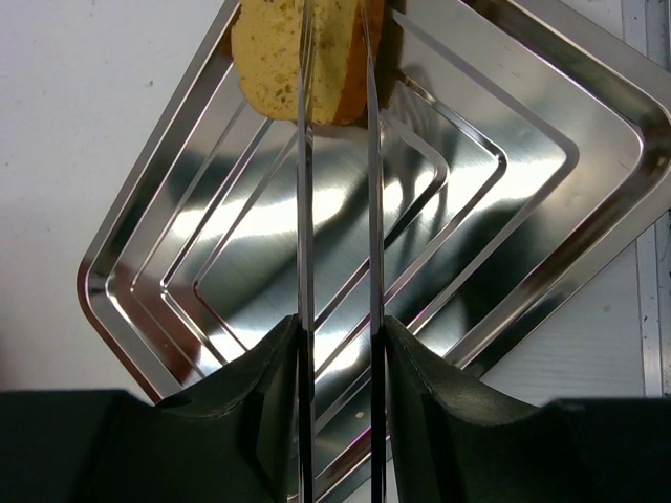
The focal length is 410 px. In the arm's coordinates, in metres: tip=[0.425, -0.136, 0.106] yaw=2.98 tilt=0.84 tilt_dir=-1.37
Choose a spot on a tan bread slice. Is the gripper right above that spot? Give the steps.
Tan bread slice: at (266, 30)
Spot straight below the gripper: (401, 274)
Offset right in the image ≈ -0.069 m
Offset up in the image ≈ 0.133 m
Image right, in the arm's axes = (cos(yaw), sin(yaw)) = (cos(2.98), sin(2.98)) = (-0.987, 0.161)
Image up, in the arm's axes = (-sin(yaw), cos(yaw)) = (-0.161, -0.987)
Move = offset right × image right + offset up × image up = -0.069 × (-0.987, 0.161) + 0.133 × (-0.161, -0.987) = (0.047, -0.142) m
Target = tip + move = (0.425, -0.136) + (0.047, -0.142) = (0.472, -0.278) m
Length of the move = √(0.047² + (-0.142)²) = 0.150 m
Lined up (within 0.02 m)? 0.150 ≥ 0.02, so no
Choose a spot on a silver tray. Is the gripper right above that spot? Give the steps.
Silver tray: at (527, 128)
Spot straight below the gripper: (401, 274)
Offset right in the image ≈ 0.064 m
Offset up in the image ≈ 0.076 m
Image right, in the arm's axes = (cos(yaw), sin(yaw)) = (cos(2.98), sin(2.98)) = (-0.987, 0.161)
Image up, in the arm's axes = (-sin(yaw), cos(yaw)) = (-0.161, -0.987)
Move = offset right × image right + offset up × image up = 0.064 × (-0.987, 0.161) + 0.076 × (-0.161, -0.987) = (-0.075, -0.065) m
Target = tip + move = (0.425, -0.136) + (-0.075, -0.065) = (0.350, -0.201) m
Length of the move = √((-0.075)² + (-0.065)²) = 0.099 m
Lined up (within 0.02 m)? 0.099 ≥ 0.02, so no
